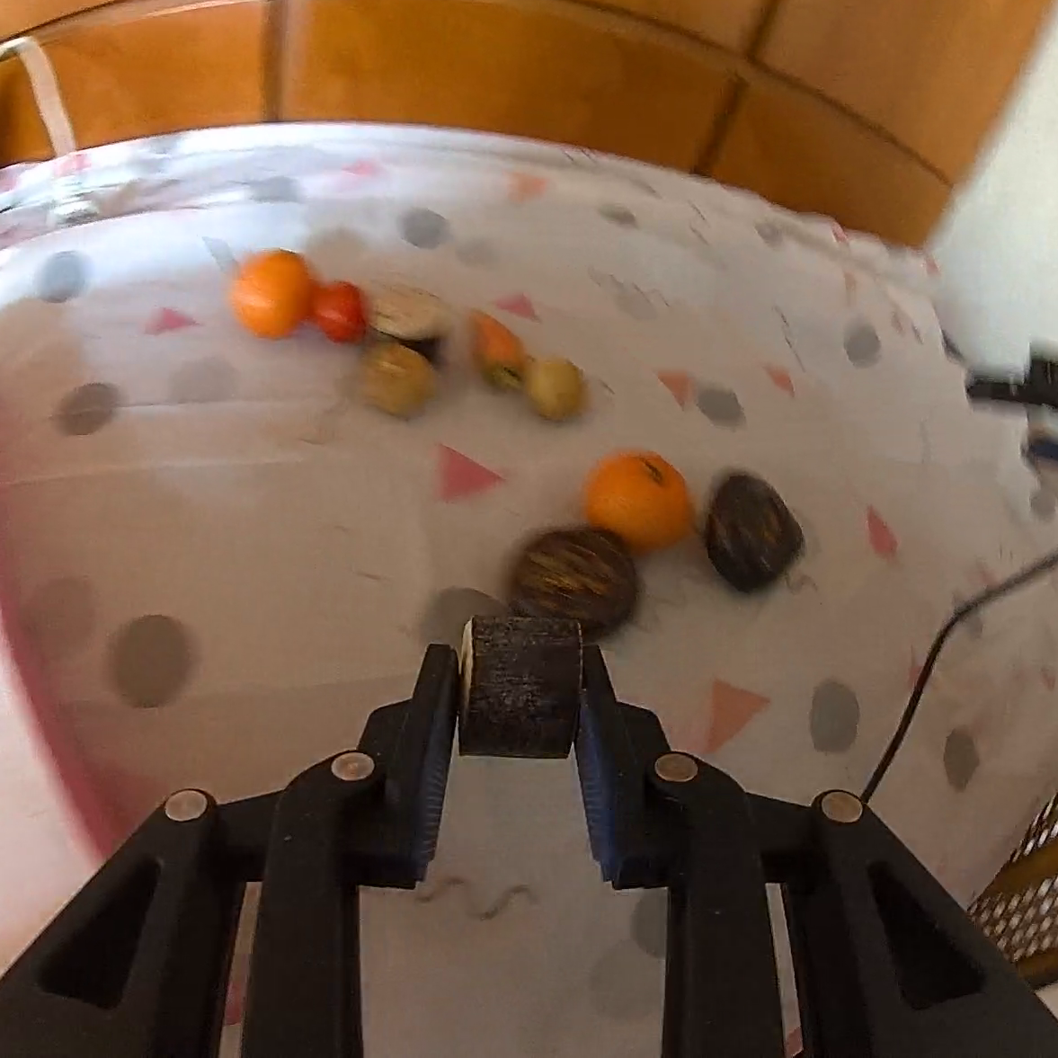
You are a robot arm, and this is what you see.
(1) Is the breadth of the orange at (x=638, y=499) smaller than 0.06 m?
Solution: yes
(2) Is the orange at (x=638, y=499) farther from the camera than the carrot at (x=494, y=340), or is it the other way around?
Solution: the carrot
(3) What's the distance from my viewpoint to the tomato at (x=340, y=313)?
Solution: approx. 0.227 m
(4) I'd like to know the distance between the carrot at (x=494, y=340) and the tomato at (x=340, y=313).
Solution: approx. 0.072 m
